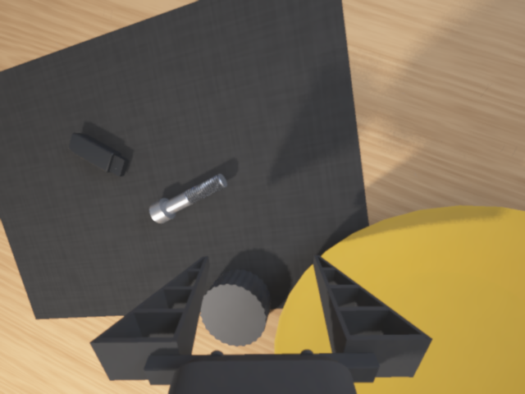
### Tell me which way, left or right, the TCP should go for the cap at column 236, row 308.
Looks like left.

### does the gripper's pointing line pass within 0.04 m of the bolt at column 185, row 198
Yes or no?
no

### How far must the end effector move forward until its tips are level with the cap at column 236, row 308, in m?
Something like 0.008 m.

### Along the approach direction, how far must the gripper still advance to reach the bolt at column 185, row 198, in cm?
The bolt at column 185, row 198 is 4.9 cm ahead.

